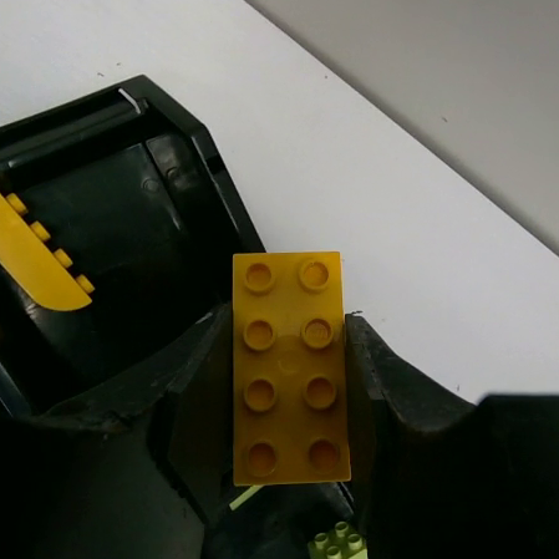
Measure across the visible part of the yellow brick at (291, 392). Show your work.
Actual size ≈ 6.1 cm
Edges: (290, 253), (292, 482)
Size in the image = √((292 - 290)² + (482 - 253)²) = 229 px
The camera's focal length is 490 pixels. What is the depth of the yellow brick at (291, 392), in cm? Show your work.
Distance = focal length × actual size / size in the image = 490 × 6.1 / 229 = 13.1 cm
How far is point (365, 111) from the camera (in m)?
0.34
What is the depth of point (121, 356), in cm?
26.5
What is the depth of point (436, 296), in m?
0.37
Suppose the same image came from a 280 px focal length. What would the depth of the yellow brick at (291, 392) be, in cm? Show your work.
Distance = focal length × actual size / size in the image = 280 × 6.1 / 229 = 7.5 cm
